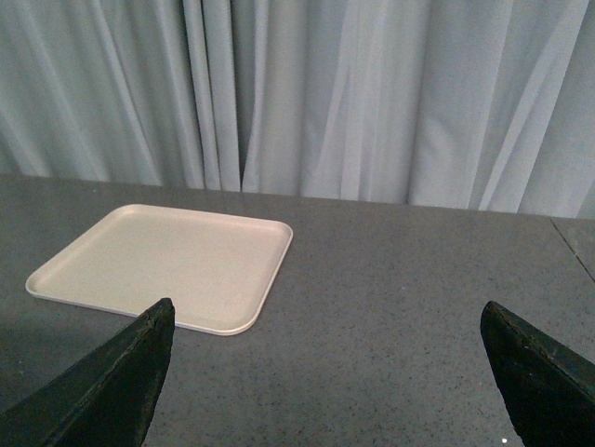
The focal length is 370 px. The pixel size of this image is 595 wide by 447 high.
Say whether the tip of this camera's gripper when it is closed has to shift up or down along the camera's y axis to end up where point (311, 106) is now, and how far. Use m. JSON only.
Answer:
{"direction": "up", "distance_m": 0.212}

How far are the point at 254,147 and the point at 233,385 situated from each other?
1.340ft

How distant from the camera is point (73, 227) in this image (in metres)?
0.602

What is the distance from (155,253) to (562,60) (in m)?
0.598

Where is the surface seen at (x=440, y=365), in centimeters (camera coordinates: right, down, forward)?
(14.4, 13.9, 37.2)

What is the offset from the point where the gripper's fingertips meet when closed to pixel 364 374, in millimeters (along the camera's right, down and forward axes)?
(58, 122, 263)

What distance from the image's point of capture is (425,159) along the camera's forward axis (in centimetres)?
59.3

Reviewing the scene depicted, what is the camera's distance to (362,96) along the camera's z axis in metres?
0.552

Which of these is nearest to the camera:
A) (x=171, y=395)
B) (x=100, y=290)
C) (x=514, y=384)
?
(x=514, y=384)

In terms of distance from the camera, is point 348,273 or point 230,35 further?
point 230,35

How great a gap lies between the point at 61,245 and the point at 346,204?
46.3cm

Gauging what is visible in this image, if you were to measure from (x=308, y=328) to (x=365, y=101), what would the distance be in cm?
34.9

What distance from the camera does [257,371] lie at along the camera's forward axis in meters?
0.368

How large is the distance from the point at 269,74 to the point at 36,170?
56.4cm

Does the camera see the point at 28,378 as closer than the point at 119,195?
Yes

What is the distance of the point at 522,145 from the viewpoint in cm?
53.7

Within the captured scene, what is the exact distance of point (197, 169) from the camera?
698mm

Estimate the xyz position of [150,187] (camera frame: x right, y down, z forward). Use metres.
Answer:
(-0.292, -0.080, 0.730)

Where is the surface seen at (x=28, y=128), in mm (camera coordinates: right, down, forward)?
(-542, -199, 737)

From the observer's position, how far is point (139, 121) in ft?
2.190

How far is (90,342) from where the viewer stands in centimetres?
39.9

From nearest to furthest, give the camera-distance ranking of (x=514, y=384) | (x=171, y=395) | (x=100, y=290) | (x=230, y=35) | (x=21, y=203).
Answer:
(x=514, y=384)
(x=171, y=395)
(x=100, y=290)
(x=230, y=35)
(x=21, y=203)

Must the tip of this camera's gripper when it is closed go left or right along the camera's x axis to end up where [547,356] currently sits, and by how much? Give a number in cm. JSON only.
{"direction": "right", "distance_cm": 4.4}

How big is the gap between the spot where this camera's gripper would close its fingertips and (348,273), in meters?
0.402

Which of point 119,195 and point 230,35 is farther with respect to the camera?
point 119,195

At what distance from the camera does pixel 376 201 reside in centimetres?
67.7

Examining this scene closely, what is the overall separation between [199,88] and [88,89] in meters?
0.233
